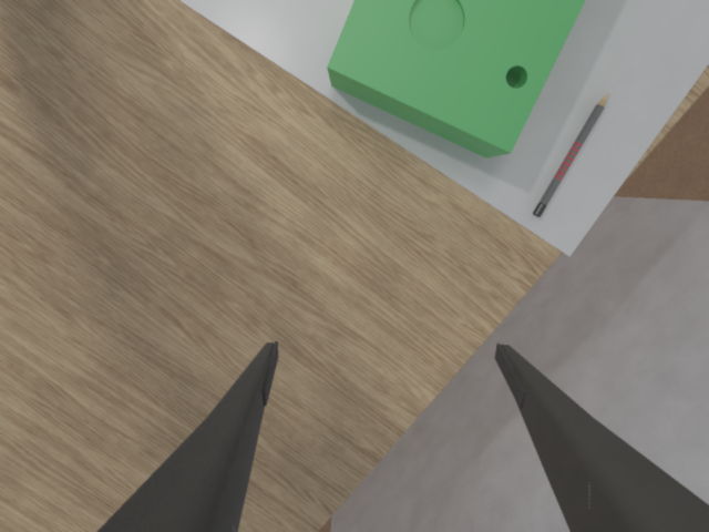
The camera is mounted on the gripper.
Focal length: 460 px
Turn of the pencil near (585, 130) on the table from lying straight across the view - 62°
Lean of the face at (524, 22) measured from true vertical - 90°
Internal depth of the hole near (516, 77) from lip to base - 2.1 centimetres
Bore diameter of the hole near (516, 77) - 1.7 centimetres
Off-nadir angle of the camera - 10°
